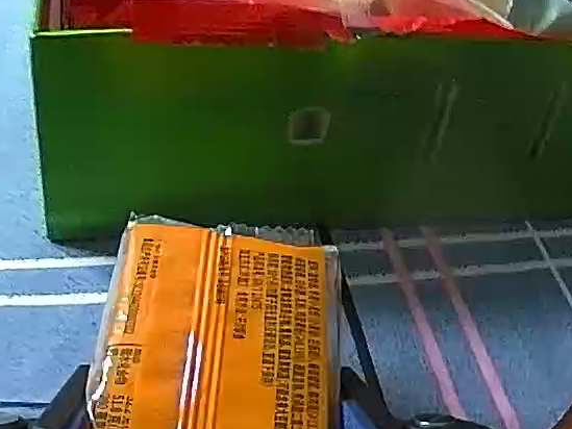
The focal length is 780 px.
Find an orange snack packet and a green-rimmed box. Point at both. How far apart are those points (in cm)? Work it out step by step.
Orange snack packet: pixel (210, 392), depth ≈ 12.3 cm
Green-rimmed box: pixel (378, 129), depth ≈ 20.6 cm
Offset across the image ≈ 6.8 cm
Depth offset = 20.6 - 12.3 = 8.3 cm
Straight-line distance = √(offset across the image² + depth offset²) = √(6.8² + 8.3²) = 10.7 cm
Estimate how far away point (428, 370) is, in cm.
19.3
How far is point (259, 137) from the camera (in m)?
0.204
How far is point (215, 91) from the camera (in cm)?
19.1
